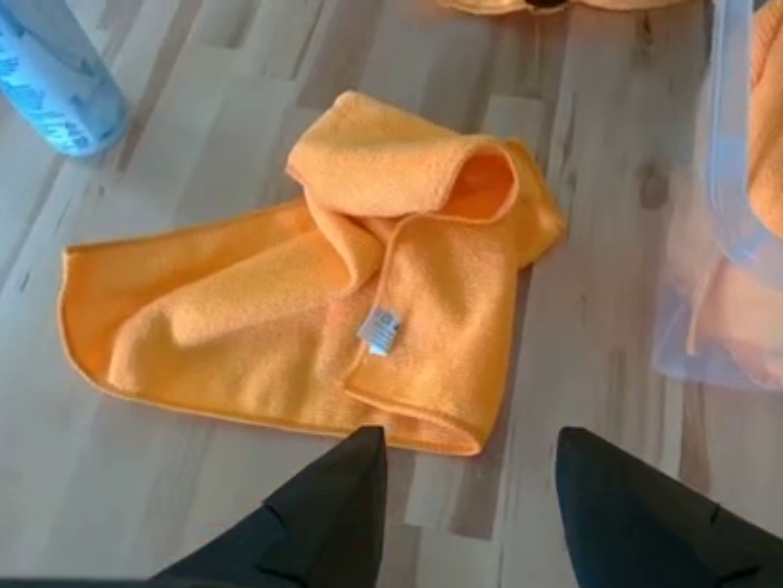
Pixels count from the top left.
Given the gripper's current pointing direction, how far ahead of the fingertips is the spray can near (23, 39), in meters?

0.26

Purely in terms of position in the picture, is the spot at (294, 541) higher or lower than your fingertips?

lower

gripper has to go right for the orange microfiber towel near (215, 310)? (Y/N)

N

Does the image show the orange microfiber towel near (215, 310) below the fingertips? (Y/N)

N

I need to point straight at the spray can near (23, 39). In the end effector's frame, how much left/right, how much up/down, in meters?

0.22 left, 0.10 up

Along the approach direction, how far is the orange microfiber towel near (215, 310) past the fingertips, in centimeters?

23

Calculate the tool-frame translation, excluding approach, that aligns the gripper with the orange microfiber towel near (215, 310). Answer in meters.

0.12 left, 0.04 down

